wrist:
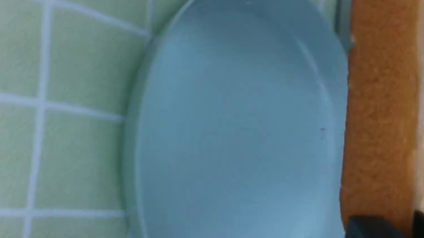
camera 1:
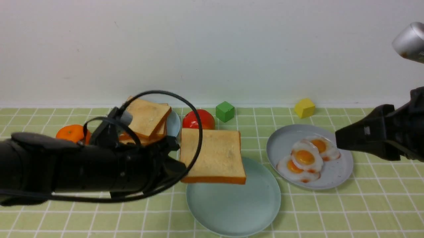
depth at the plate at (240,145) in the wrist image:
27.5 cm
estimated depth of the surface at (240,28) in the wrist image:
27.6 cm
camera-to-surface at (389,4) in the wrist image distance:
12.9 cm
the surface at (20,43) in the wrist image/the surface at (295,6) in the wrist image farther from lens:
The surface at (295,6) in the wrist image
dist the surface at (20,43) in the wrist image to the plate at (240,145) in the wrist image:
13.4 cm
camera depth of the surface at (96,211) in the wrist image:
20.0 cm
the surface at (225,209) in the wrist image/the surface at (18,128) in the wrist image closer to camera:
The surface at (18,128) in the wrist image
